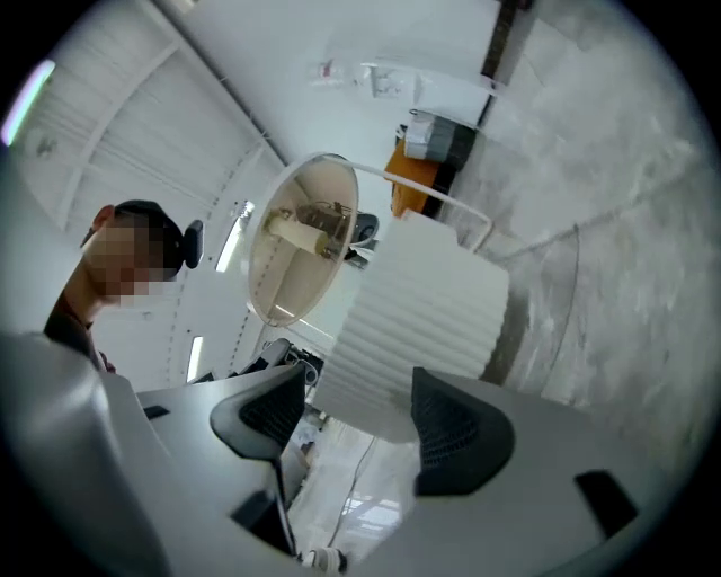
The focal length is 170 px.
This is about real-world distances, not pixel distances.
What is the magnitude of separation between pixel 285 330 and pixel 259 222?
4.10 meters

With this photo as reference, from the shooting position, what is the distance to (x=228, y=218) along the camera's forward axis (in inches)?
91.23

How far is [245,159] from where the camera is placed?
1865 mm

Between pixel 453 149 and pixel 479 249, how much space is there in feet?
3.12

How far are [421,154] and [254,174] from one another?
2.91m

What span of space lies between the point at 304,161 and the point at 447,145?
1033 mm

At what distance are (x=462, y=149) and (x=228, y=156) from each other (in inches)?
116.13

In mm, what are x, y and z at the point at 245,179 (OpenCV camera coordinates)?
(-1952, -1859, 2238)

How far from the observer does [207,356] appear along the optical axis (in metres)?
2.97

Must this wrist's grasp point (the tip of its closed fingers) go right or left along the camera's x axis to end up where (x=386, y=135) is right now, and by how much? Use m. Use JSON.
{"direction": "right", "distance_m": 0.282}

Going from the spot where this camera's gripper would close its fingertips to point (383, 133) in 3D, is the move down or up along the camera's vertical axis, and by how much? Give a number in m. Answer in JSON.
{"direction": "up", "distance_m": 1.670}

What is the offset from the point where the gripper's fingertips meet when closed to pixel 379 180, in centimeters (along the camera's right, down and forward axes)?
(27.2, -160.2, 205.6)

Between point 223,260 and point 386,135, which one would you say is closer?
point 386,135

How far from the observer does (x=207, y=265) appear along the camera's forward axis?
2.32 metres

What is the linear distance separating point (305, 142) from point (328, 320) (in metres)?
3.44

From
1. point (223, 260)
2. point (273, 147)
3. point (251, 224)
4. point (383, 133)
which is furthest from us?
point (223, 260)

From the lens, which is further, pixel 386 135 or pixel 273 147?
pixel 273 147

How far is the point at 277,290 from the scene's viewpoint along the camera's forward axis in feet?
1.73

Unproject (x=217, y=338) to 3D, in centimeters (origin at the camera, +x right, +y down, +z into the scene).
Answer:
(-330.4, 114.1, 316.4)

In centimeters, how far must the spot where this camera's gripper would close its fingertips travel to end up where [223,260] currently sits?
361.5

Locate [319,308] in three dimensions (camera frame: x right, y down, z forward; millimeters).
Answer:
(-964, 440, 3890)

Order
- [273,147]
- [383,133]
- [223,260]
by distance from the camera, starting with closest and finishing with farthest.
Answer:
[383,133]
[273,147]
[223,260]

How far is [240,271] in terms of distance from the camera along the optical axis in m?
3.16

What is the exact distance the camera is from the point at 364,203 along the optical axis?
2923 millimetres

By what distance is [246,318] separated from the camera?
382.0 centimetres

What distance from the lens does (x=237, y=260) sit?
116.85 inches
